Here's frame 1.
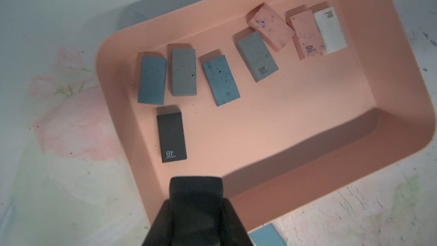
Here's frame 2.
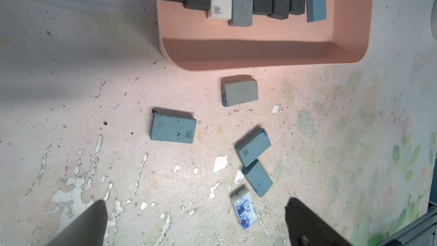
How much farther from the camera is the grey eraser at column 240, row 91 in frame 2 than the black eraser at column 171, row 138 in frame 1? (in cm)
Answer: 2.7 cm
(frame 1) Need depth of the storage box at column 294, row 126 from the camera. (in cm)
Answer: 19.6 cm
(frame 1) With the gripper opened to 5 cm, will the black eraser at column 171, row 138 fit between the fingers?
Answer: Yes
